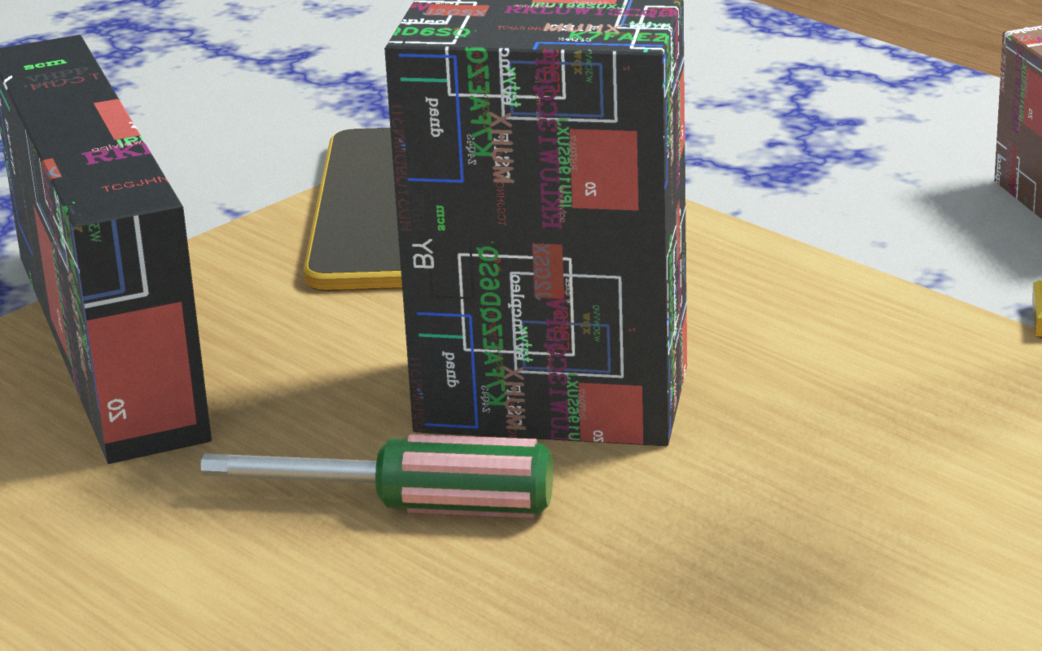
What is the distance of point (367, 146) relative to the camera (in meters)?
1.077

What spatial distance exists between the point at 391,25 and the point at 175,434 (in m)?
0.437

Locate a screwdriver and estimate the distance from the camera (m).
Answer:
(424, 474), 0.799 m

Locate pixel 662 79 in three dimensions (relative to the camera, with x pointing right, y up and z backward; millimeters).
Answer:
(47, 82, -779)

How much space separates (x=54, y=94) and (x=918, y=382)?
13.84 inches

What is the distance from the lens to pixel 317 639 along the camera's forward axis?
2.461 ft

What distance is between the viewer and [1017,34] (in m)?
0.997

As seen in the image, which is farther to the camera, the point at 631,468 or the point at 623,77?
the point at 631,468

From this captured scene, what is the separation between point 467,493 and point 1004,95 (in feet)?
1.143

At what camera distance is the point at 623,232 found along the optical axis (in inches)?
31.81

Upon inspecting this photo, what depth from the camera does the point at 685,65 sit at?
1173 mm

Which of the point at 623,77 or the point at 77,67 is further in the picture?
the point at 77,67

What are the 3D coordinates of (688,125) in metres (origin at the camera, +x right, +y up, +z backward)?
(0.079, 0.094, -1.105)

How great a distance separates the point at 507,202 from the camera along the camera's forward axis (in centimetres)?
81.1

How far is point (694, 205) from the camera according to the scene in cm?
102.6

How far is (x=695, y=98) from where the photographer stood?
113.5 centimetres

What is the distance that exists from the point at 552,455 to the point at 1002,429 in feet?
0.536
